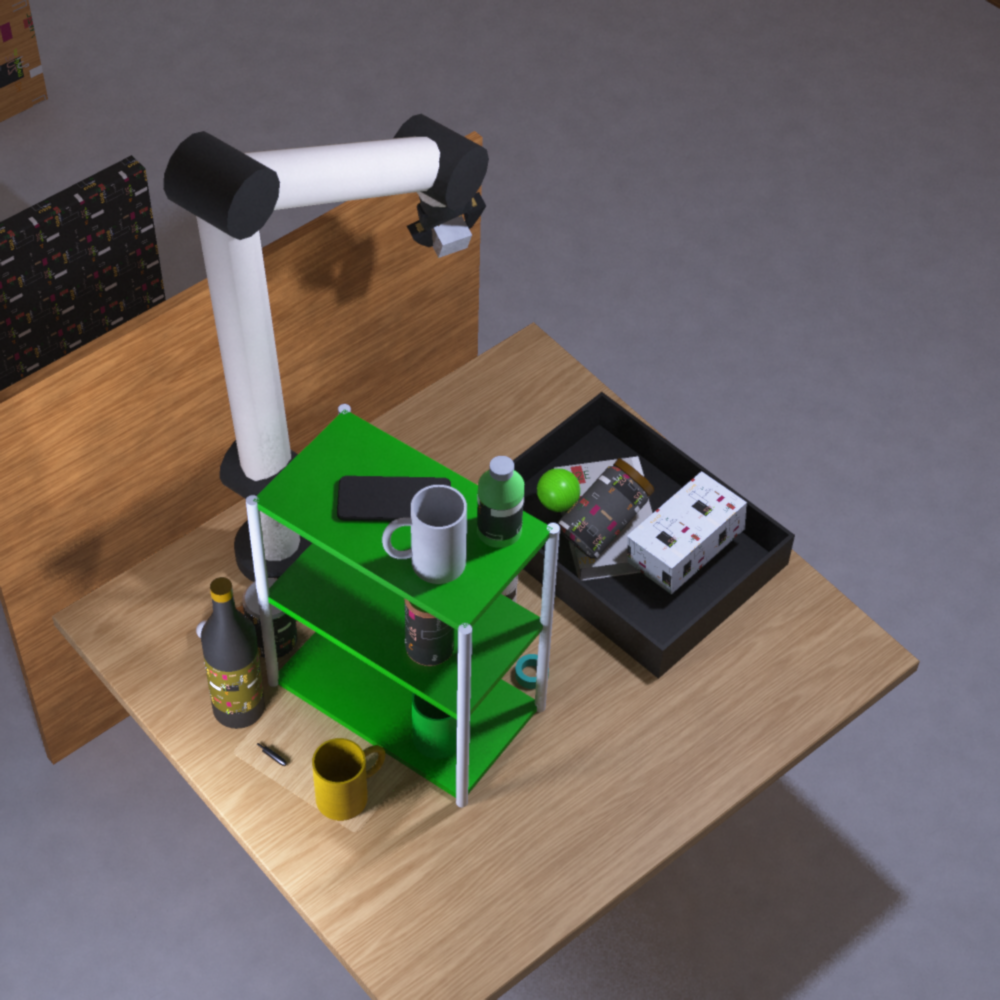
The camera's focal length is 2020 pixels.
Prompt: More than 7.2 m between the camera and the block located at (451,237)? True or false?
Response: False

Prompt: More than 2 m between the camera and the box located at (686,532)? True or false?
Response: True

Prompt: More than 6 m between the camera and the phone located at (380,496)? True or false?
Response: False

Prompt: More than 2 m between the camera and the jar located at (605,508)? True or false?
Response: True

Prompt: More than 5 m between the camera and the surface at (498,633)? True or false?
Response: False

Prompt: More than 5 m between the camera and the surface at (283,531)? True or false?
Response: False

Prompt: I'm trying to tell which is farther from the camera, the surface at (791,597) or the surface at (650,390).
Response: The surface at (650,390)

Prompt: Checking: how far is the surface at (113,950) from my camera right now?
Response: About 3.38 m

